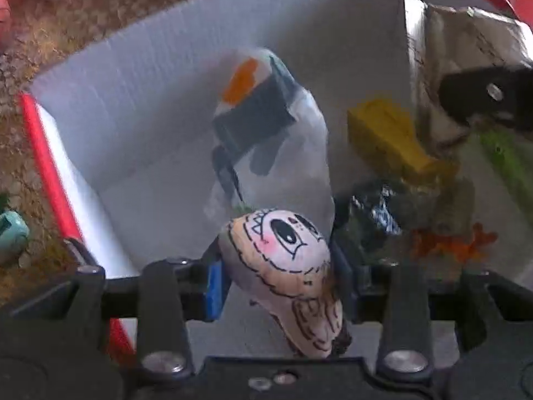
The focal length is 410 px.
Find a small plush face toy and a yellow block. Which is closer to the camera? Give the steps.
Small plush face toy: pixel (282, 282), depth ≈ 11.3 cm
Yellow block: pixel (386, 136), depth ≈ 24.5 cm
Depths: 11.3 < 24.5
Answer: small plush face toy
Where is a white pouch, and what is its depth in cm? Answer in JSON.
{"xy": [268, 125], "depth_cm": 20.6}
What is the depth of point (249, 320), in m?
0.218
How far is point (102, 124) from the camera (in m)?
0.225
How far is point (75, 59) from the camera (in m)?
0.186
